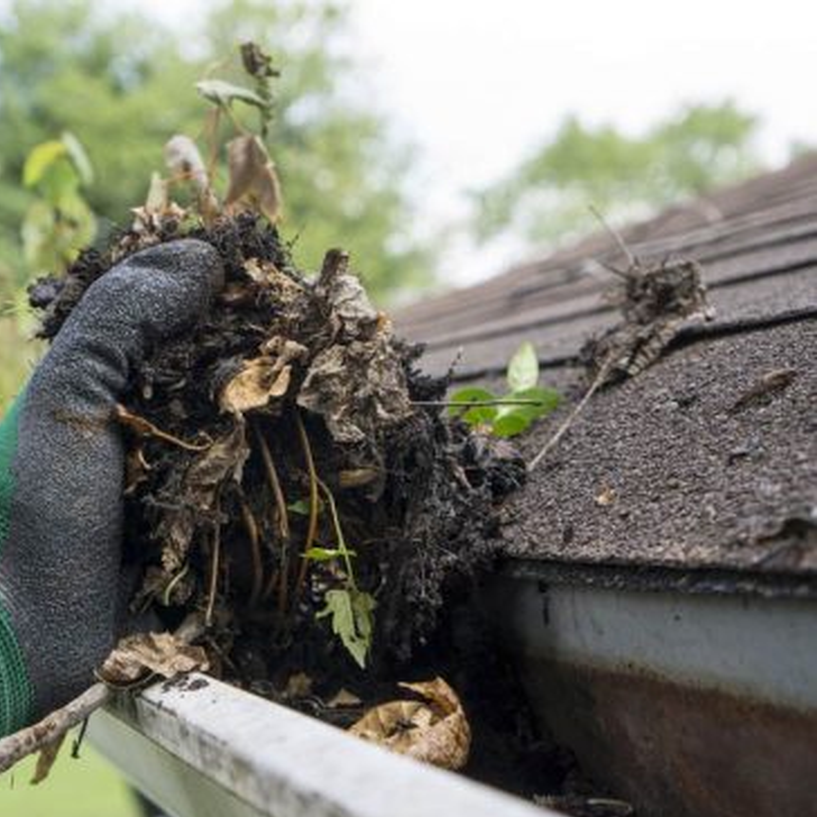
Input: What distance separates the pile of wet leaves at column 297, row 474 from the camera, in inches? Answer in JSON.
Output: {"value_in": 21.6}
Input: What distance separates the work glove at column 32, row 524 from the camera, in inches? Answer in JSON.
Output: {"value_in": 21.3}
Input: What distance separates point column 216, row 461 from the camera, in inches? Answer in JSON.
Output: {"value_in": 21.1}
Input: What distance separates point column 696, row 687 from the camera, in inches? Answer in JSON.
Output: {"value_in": 18.1}
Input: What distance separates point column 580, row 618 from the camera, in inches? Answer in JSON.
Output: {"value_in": 19.5}
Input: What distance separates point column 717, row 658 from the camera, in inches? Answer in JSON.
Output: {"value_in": 17.6}
